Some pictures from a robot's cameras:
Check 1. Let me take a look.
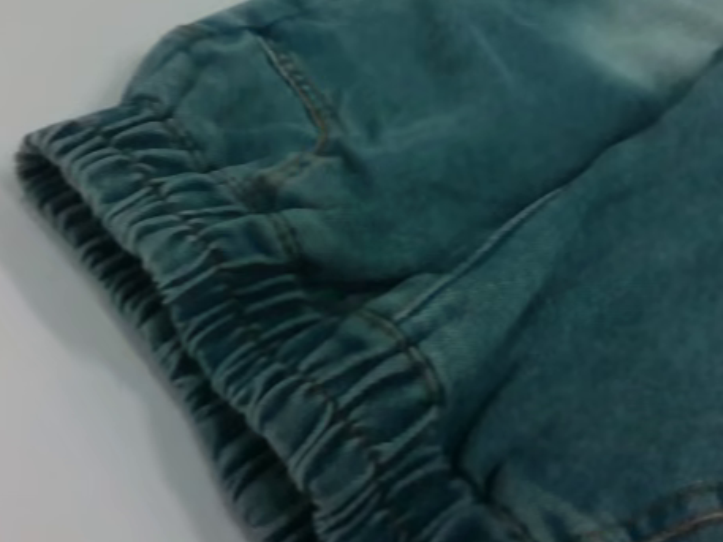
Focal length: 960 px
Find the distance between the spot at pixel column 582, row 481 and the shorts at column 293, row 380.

approx 8.5 centimetres

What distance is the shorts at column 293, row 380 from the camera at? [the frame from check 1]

Roughly 26.8 centimetres.

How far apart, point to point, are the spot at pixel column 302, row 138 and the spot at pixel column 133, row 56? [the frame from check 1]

7.4 centimetres or so.

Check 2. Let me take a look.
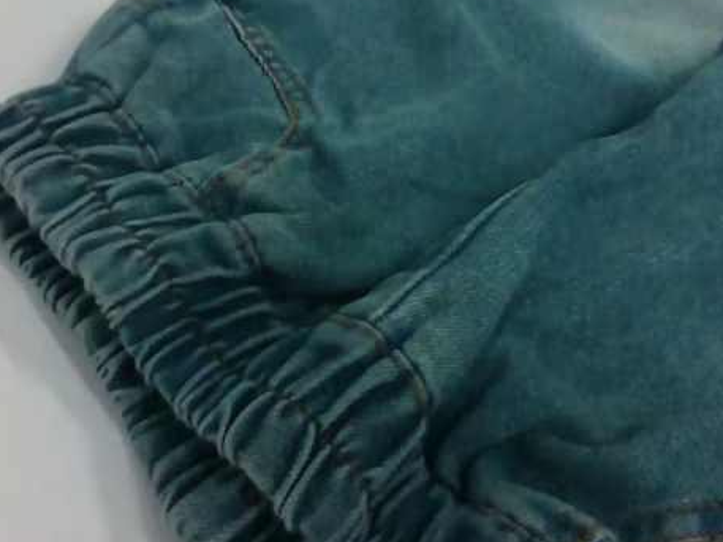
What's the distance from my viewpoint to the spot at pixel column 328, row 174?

31.6 centimetres.

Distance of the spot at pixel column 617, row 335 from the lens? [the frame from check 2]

29.4 centimetres.

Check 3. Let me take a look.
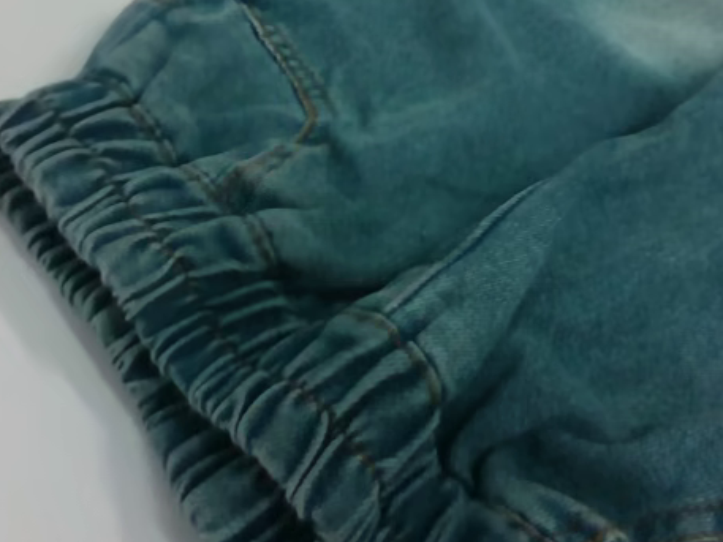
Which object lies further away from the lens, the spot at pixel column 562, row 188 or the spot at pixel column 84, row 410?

The spot at pixel column 562, row 188 lies farther out.

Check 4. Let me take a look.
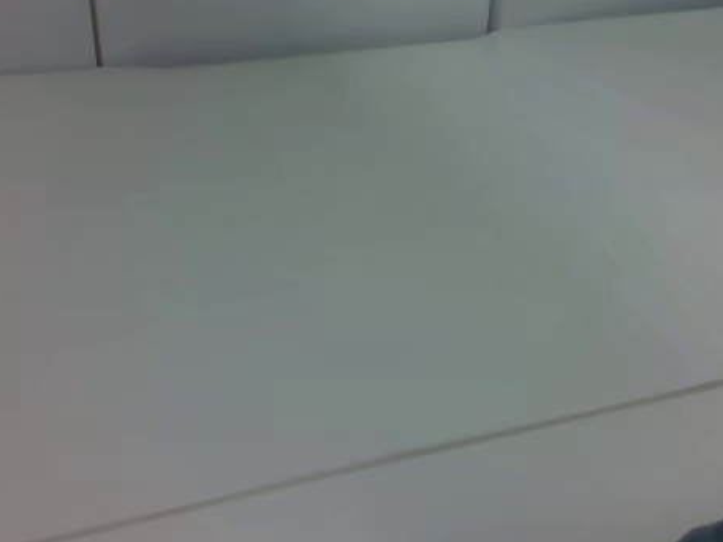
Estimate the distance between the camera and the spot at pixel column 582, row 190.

The depth is 65.0 centimetres.

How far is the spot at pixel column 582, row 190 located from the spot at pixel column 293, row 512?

About 36.1 centimetres apart.

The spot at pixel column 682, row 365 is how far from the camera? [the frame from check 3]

It's roughly 29.0 centimetres from the lens.

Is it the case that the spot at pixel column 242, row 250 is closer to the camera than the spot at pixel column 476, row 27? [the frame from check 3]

Yes

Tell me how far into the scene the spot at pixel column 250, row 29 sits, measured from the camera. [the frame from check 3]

I'd say 34.8 centimetres.

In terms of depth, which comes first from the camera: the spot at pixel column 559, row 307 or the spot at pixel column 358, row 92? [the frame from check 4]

I'd say the spot at pixel column 559, row 307.

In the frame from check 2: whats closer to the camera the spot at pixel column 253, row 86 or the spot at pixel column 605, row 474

Closer: the spot at pixel column 605, row 474

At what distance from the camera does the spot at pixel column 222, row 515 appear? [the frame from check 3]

24.6 centimetres, roughly.

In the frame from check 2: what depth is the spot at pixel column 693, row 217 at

Looks like 32.2 centimetres.

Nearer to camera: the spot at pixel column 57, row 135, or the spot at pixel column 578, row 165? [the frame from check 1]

That's the spot at pixel column 57, row 135.

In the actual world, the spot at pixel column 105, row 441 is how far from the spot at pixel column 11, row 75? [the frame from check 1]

approx 14.4 centimetres

